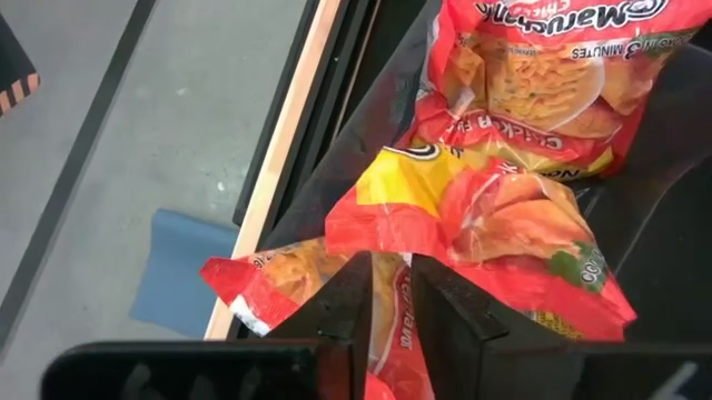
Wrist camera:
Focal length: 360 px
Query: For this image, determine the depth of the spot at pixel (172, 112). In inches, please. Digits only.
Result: 47.6
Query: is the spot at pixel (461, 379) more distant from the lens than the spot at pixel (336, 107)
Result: nope
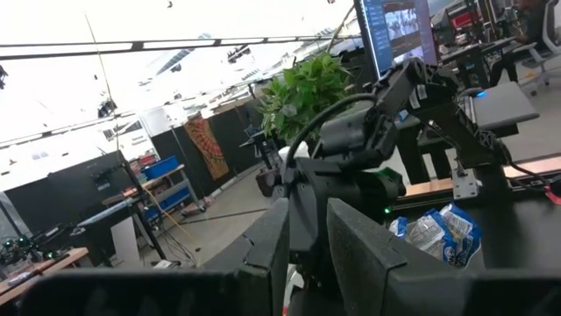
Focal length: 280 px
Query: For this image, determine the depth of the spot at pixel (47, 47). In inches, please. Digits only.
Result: 134.5
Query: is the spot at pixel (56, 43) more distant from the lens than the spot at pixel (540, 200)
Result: yep
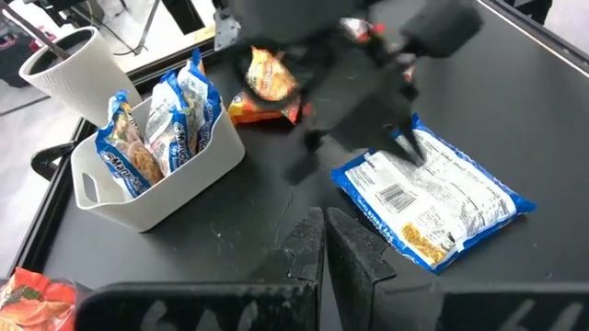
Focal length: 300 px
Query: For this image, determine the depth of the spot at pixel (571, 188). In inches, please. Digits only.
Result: 10.2
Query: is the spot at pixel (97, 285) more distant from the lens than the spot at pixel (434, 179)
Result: yep
